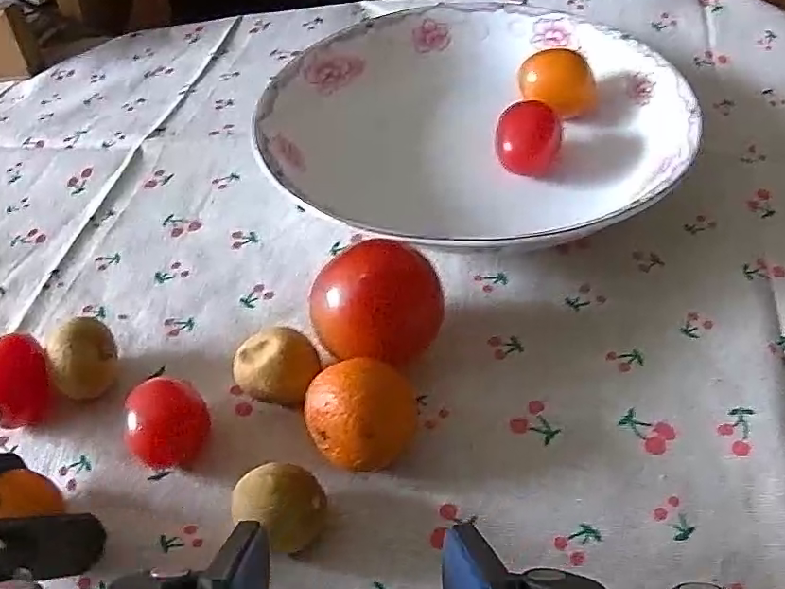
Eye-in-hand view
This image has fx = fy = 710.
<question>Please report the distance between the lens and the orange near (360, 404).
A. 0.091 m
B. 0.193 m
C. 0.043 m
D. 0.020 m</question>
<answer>B</answer>
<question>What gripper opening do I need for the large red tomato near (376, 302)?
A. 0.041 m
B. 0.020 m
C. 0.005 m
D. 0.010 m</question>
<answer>A</answer>
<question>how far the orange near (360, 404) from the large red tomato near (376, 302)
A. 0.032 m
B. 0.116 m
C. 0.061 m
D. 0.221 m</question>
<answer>A</answer>
